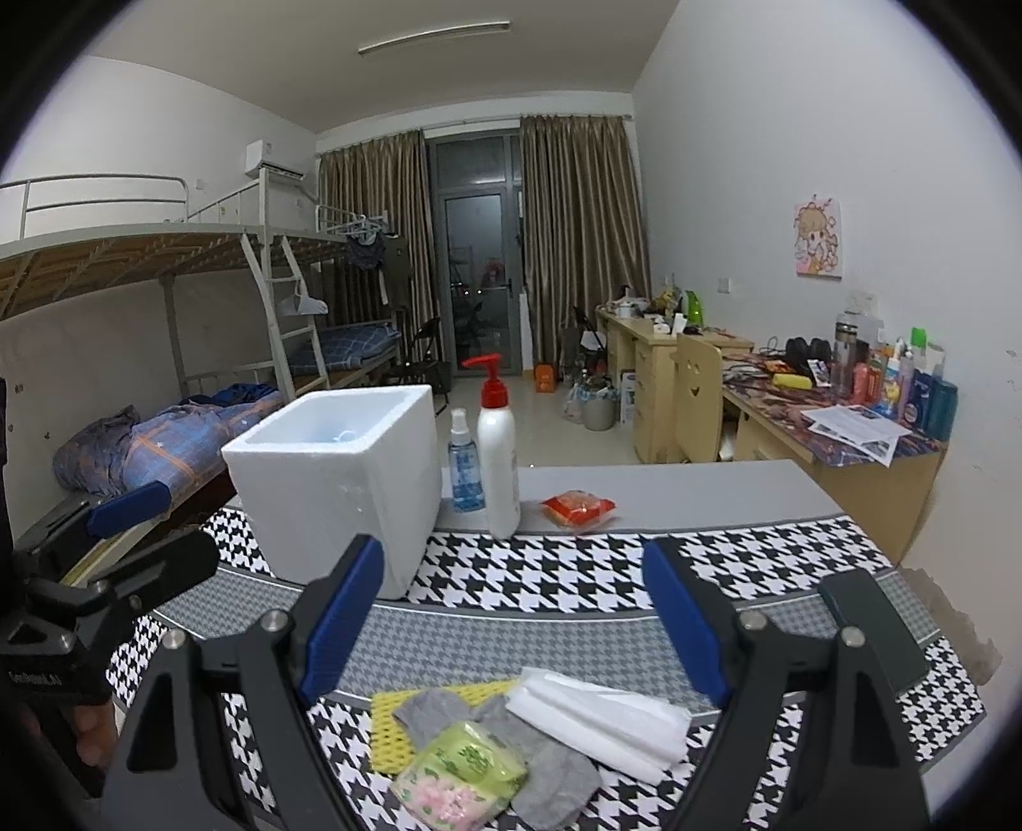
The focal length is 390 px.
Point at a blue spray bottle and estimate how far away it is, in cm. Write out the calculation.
Location: (464, 466)
Edge pixels: (455, 408), (470, 511)
Apparent size = sqrt((470 - 455)**2 + (511 - 408)**2) = 104 px
Real size ~ 13.1 cm
Distance = focal length * real size / apparent size = 390 * 13.1 / 104 = 49.1 cm
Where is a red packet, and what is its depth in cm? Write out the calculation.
Location: (578, 507)
Edge pixels: (540, 510), (614, 510)
Apparent size = 614 - 540 = 74 px
Real size ~ 8.9 cm
Distance = focal length * real size / apparent size = 390 * 8.9 / 74 = 46.9 cm
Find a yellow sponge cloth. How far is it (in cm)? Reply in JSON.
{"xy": [382, 722], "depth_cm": 20.8}
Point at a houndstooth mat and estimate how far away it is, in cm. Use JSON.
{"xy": [543, 568], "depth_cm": 37.9}
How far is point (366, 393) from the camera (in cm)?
43.4
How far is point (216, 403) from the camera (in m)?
1.723
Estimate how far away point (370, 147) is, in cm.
308.8
